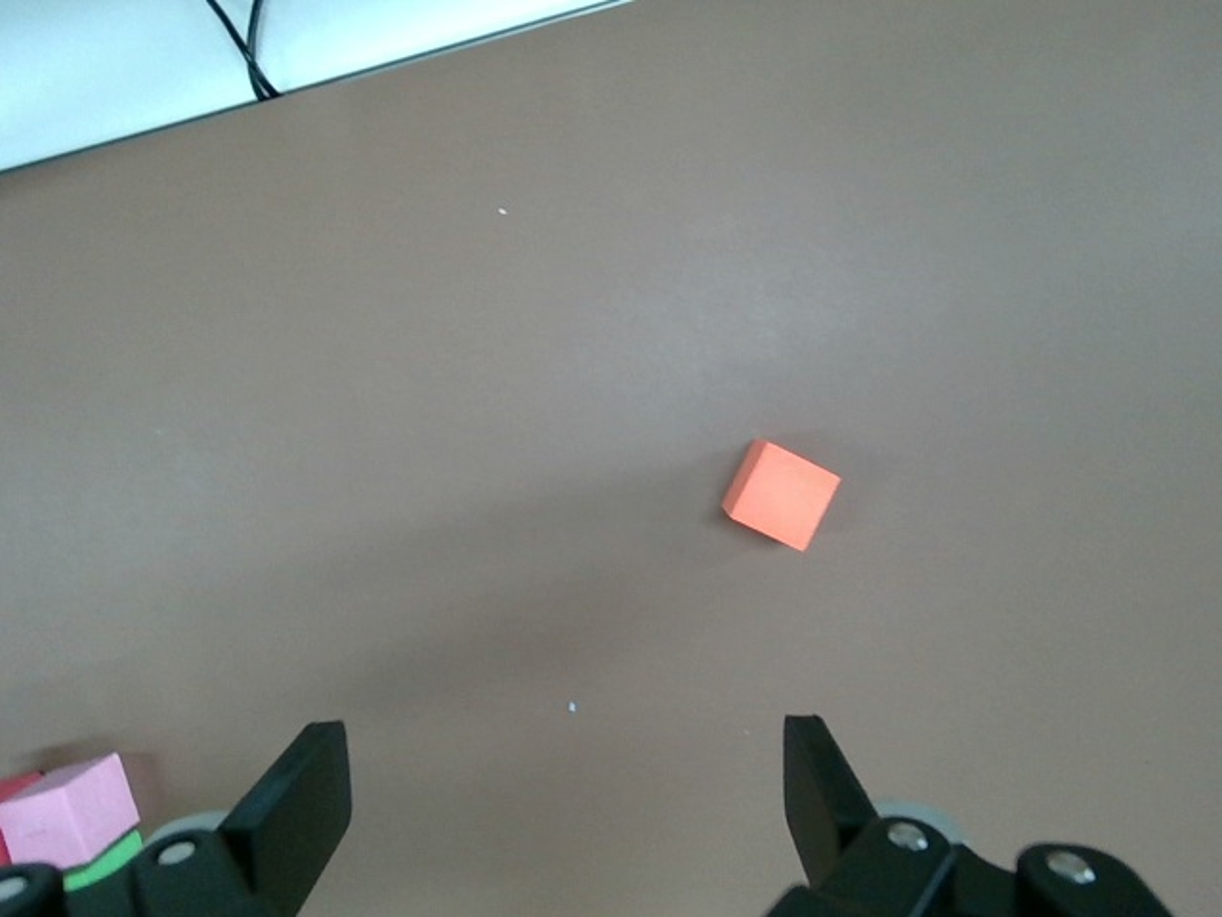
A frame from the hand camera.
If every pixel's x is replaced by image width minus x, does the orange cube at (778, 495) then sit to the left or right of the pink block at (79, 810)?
left

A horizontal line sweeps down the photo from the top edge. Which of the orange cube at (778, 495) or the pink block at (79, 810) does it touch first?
the orange cube

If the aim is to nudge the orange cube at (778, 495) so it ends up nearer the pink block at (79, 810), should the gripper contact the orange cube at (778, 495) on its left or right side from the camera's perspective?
right

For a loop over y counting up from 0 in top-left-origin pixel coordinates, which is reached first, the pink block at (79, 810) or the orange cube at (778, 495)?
the orange cube

